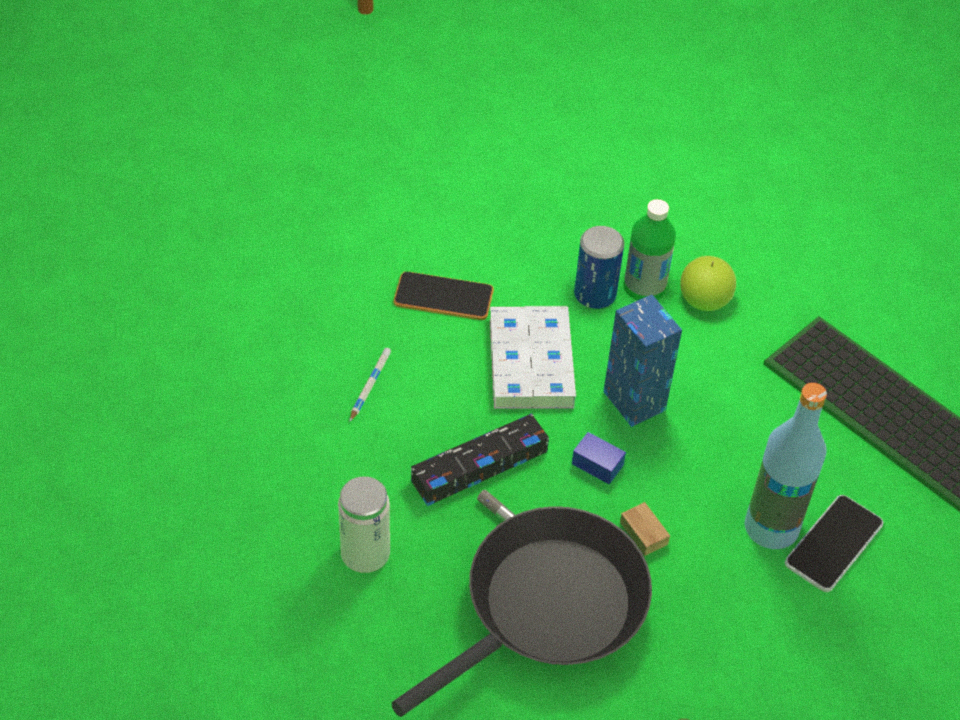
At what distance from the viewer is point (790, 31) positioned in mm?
2926

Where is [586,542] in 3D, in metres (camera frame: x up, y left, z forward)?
(-0.248, -0.145, 2.218)

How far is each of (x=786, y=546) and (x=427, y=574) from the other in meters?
0.494

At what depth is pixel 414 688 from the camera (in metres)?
2.005

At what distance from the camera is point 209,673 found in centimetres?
208.3

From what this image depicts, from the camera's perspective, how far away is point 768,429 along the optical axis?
92.95 inches

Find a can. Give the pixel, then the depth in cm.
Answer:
[598, 267], 241.7 cm

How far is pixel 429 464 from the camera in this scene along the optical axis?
7.399ft

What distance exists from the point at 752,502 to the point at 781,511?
0.054 m

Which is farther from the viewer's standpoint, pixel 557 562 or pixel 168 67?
pixel 168 67

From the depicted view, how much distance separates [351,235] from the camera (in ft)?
8.441

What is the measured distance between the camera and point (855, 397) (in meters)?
2.382

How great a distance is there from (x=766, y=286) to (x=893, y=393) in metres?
0.272

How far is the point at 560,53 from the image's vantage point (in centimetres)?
286.6

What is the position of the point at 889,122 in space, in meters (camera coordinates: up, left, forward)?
(0.406, -0.699, 2.783)

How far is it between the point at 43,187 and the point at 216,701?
0.972 meters

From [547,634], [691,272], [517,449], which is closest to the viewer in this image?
[547,634]

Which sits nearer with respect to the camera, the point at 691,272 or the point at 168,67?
the point at 691,272

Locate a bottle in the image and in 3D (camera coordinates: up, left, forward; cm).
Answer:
(788, 474), at (-14.7, -39.7, 209.8)
